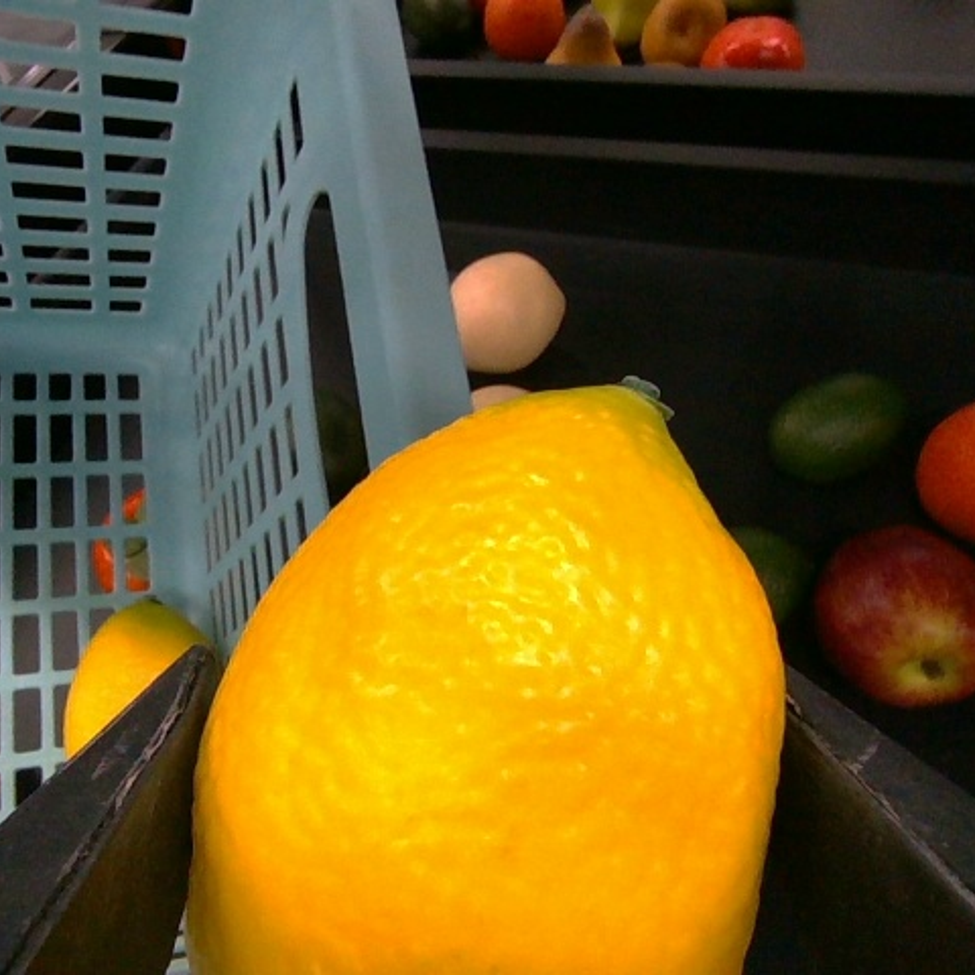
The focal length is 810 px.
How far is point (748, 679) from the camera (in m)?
0.073
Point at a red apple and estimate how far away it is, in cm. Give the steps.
Position in the image: (915, 618)
Opposite edges: (850, 679), (971, 559)
Span in the image = √((971 − 850)² + (679 − 559)²) = 170 px
True span ≈ 7.5 cm
Depth = focal length × true span / span in the image = 810 × 7.5 / 170 = 35.7 cm
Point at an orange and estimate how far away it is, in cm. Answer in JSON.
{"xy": [490, 750], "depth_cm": 6.8}
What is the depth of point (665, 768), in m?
0.069
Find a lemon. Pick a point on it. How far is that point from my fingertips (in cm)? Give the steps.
Where the fingertips would meet: pixel (465, 680), depth ≈ 10.0 cm
Lemon: pixel (147, 634), depth ≈ 28.1 cm
Forward = object depth − fingertip depth = 28.1 − 10.0 = 18.1 cm
Right of the fingertips ≈ -9.7 cm
Down from the fingertips ≈ 2.5 cm
Distance = √(forward² + right² + down²) = √(18.1² + (-9.7)² + 2.5²) = 20.7 cm
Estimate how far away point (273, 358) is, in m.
0.238
